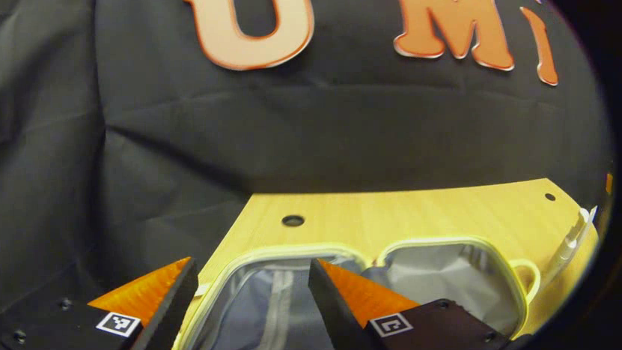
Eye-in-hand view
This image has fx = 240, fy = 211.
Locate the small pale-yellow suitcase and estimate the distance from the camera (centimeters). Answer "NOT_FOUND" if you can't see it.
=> x=299, y=312, 31 cm
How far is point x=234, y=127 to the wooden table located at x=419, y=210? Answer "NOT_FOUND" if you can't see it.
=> around 57 cm
